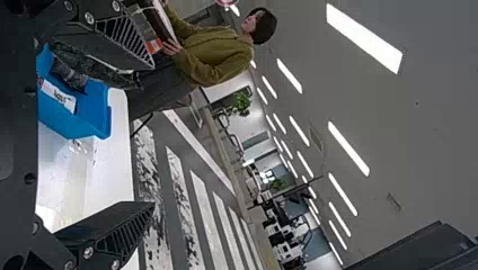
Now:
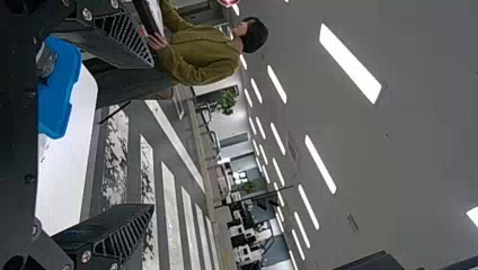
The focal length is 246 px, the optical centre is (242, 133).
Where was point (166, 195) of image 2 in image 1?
[200, 201]
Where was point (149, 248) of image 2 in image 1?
[193, 254]
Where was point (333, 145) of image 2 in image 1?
[358, 126]
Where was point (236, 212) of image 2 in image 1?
[269, 210]
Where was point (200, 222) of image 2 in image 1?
[236, 224]
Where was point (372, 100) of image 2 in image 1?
[394, 70]
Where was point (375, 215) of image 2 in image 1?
[418, 190]
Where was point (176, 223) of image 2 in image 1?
[214, 227]
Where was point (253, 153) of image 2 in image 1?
[276, 150]
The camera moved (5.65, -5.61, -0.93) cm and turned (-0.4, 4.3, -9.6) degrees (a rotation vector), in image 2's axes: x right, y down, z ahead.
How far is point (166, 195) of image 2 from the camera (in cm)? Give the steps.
Match in image 1: (200, 201)
Lens distortion: small
Corrected for the turn = (200, 201) rotated by (0.4, -4.3, 9.6) degrees = (170, 191)
Parallax in x = 170 − 166 = 4 px, too small to triangulate
Depth ≈ 365.2 cm
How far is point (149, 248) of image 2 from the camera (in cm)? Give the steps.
Match in image 1: (193, 254)
Lens distortion: small
Corrected for the turn = (193, 254) rotated by (0.4, -4.3, 9.6) degrees = (154, 243)
Parallax in x = 154 − 149 = 5 px, too small to triangulate
Depth ≈ 259.4 cm
